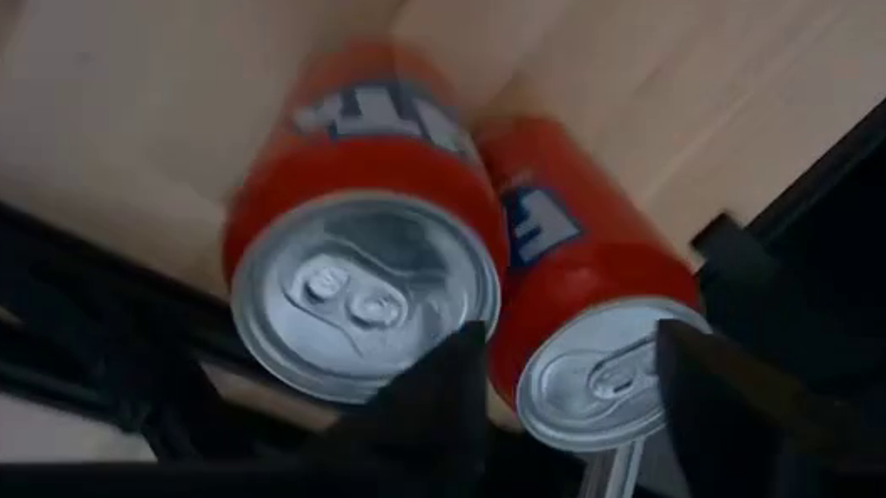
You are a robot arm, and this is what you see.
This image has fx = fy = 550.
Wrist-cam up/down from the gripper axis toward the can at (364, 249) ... up
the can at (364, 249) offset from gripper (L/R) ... left 41 millimetres
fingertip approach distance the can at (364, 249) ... 8 millimetres
